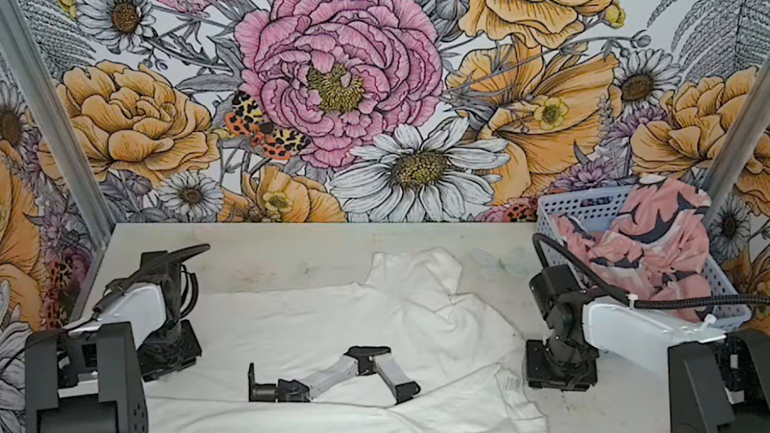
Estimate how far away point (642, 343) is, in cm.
64.6
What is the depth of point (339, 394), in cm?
99.8
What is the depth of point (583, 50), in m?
0.996
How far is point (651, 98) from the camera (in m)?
1.058
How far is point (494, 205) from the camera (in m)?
1.244
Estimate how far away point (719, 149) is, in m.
1.140
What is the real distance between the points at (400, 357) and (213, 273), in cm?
40.0
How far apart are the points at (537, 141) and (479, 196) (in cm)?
16.0
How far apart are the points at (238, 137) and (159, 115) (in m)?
0.138
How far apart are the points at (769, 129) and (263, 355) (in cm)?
94.0
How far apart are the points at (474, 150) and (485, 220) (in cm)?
17.8
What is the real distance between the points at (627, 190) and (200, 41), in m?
0.825
